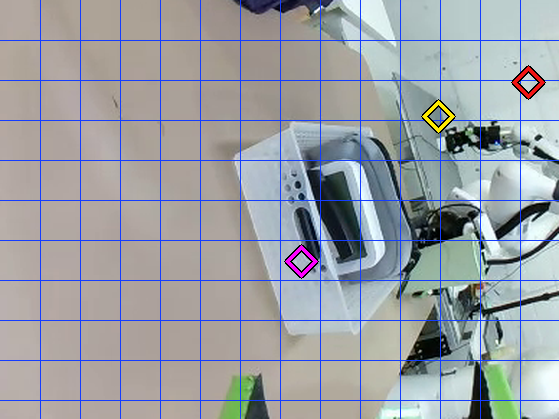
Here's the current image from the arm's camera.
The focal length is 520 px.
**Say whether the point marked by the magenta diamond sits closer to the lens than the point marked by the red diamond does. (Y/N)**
Y

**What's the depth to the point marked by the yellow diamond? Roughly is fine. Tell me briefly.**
Depth: 9 feet.

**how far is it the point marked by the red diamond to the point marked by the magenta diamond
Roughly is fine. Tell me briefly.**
Roughly 9 feet in a straight line.

